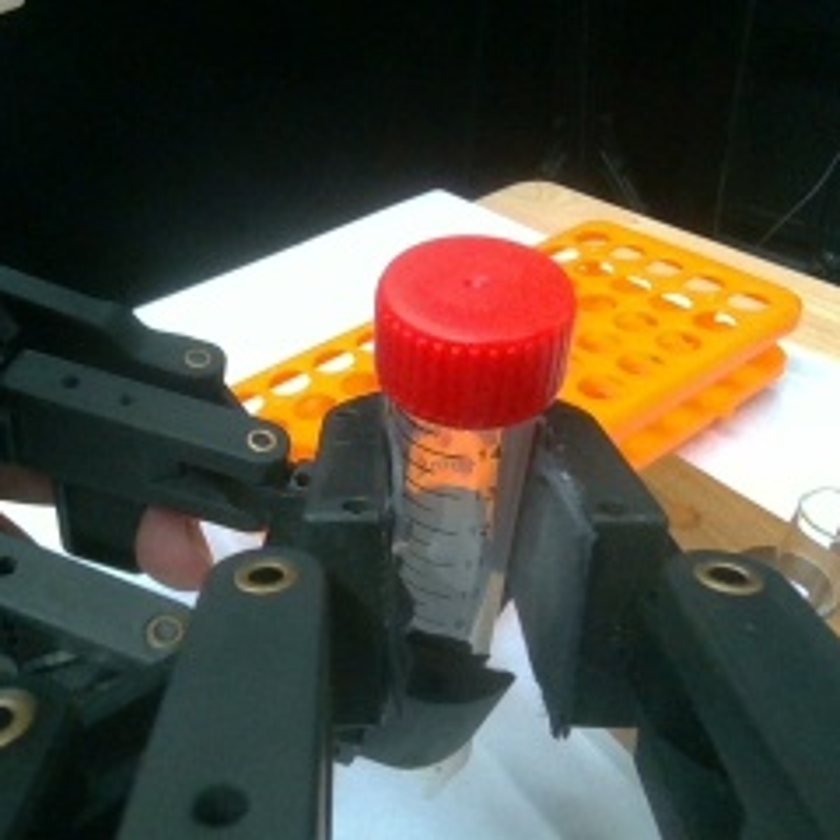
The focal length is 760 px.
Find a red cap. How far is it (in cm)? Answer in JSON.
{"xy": [474, 323], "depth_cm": 6.2}
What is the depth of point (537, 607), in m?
0.084
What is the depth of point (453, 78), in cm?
138.6
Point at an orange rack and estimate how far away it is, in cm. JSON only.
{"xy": [684, 320], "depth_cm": 32.2}
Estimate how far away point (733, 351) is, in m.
0.303
